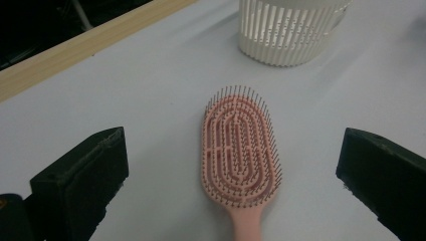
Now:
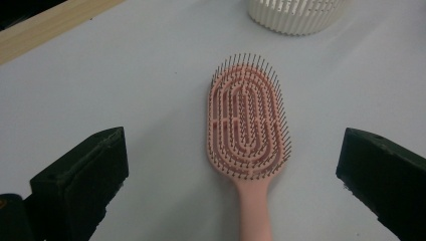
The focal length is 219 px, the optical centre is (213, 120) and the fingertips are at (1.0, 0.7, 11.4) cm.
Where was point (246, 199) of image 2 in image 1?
[240, 227]
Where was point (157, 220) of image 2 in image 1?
out of view
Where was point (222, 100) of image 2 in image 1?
[215, 130]
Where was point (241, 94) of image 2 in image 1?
[233, 124]
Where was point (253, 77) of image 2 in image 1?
[244, 107]
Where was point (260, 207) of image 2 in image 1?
[254, 235]
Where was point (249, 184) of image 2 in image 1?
[242, 212]
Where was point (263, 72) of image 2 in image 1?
[254, 102]
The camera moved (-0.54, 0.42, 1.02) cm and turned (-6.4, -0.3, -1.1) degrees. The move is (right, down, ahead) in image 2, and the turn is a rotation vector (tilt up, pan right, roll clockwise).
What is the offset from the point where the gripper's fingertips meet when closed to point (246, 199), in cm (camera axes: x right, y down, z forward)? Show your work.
Match in image 1: (240, 227)
Lens distortion: small
With the camera's turn undone = (240, 227) rotated by (6.4, 0.3, 1.1) degrees = (238, 199)
Shift in x = 238 - 246 = -8 px, too small to triangulate
Depth ≈ 16.3 cm
Right of the camera = (x - centre x) * depth / focal length = (246 - 213) * 16.3 / 219 = 2.5 cm
Down from the camera = (y - centre y) * depth / focal length = (199 - 120) * 16.3 / 219 = 5.9 cm
Offset = (right, down, depth) - fingertips = (2.5, 5.9, 16.3) - (1.0, 0.7, 11.4) = (1.5, 5.2, 4.9) cm
Between the fingers? no
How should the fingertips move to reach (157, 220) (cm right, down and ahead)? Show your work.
Match in image 1: out of view, so can't triangulate
Depth ≈ 17.8 cm
Right of the camera = (x - centre x) * depth / focal length = (157 - 213) * 17.8 / 219 = -4.6 cm
Down from the camera = (y - centre y) * depth / focal length = (220 - 120) * 17.8 / 219 = 8.1 cm
Offset = (right, down, depth) - fingertips = (-4.6, 8.1, 17.8) - (1.0, 0.7, 11.4) = (-5.6, 7.4, 6.4) cm
Between the fingers? no
